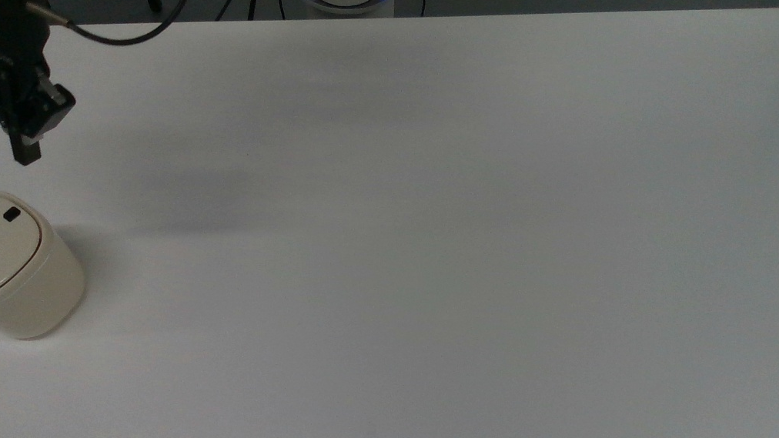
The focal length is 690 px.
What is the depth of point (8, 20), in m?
0.545
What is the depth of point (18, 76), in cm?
58.7
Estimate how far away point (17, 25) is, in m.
0.552
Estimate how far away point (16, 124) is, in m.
0.626
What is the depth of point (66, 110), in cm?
61.3
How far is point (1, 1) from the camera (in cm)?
53.8
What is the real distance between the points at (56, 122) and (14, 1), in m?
0.116
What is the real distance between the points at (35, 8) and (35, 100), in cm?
9.8
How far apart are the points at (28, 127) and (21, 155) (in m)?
0.046
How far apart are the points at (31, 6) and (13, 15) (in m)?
0.018
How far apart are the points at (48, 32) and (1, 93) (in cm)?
6.9
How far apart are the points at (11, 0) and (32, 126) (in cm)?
11.4
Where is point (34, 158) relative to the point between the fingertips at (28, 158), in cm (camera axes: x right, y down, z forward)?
1.2, 0.1, -1.1
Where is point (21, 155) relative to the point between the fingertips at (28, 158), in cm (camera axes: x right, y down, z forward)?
0.3, 0.0, -1.8
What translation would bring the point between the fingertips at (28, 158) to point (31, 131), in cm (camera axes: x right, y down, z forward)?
3.0, -1.7, -5.0
